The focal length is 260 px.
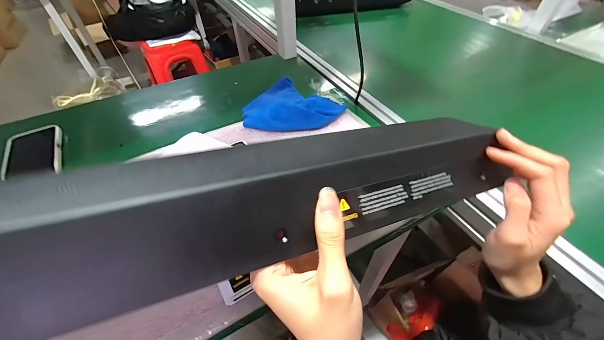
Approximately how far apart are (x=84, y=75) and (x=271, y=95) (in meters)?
1.758

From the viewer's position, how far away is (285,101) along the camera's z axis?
0.531 metres

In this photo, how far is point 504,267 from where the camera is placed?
235 millimetres

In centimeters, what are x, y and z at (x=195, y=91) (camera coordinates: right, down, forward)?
(-25.2, -18.5, 61.7)

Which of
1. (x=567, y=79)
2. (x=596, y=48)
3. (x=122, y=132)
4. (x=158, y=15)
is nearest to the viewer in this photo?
(x=122, y=132)

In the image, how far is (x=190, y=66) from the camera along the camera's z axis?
1.676 meters

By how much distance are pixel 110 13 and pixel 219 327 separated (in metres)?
1.859

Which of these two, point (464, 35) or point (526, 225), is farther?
point (464, 35)

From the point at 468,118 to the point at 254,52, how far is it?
1.415m

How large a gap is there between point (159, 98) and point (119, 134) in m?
0.131

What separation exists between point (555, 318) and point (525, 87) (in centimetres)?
67.2

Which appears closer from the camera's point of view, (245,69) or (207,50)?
(245,69)

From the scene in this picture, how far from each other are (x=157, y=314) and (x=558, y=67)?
0.988m

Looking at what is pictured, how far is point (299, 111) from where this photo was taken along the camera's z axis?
0.502 meters

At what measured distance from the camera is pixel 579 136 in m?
0.592

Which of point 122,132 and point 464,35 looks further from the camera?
point 464,35

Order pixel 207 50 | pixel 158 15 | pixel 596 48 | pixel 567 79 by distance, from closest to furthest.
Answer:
pixel 567 79 → pixel 596 48 → pixel 158 15 → pixel 207 50

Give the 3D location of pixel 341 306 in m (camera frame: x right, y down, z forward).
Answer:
(0.022, 0.075, 0.145)

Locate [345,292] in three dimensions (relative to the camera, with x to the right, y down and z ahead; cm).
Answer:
(2.4, 6.8, 14.5)

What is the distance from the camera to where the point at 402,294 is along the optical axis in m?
0.867

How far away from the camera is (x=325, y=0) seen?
884 millimetres

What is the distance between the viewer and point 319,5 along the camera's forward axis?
2.919 feet

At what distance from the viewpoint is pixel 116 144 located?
0.503 meters
